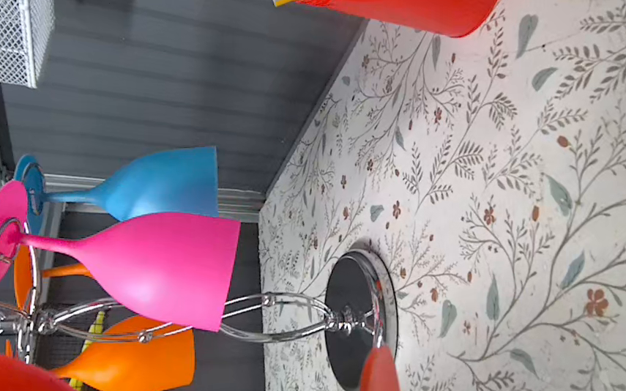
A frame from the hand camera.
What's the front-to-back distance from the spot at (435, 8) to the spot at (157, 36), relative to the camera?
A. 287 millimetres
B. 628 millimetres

A

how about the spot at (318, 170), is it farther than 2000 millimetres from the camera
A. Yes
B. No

B

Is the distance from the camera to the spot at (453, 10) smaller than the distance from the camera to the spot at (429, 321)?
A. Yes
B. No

A

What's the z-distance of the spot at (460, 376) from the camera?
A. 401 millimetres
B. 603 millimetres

A

